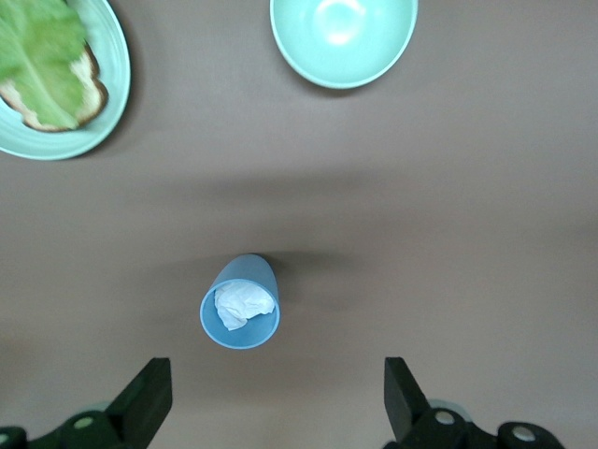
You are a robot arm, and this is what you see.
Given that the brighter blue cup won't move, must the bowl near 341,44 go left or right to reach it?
Left.
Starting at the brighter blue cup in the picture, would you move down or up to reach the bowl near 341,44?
Up.
